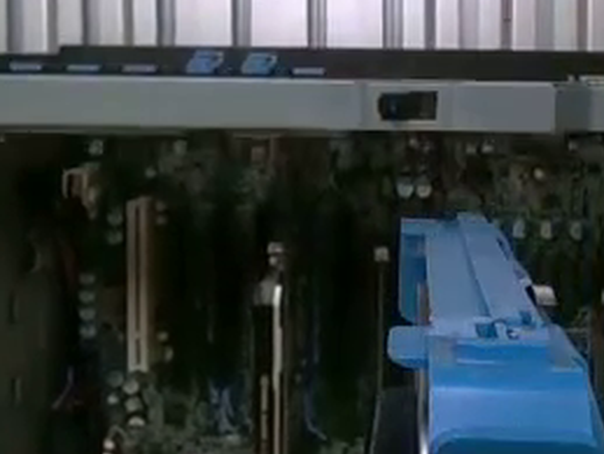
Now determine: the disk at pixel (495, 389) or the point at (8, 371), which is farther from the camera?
The farther one is the point at (8, 371).
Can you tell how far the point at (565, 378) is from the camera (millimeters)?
119 millimeters or so.
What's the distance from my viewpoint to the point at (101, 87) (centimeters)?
About 31.6 centimeters.
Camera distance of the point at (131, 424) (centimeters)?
That's 49.8 centimeters.
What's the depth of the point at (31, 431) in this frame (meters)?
Around 0.459 meters.
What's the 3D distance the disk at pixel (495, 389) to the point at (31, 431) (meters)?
That's roughly 0.383 meters.
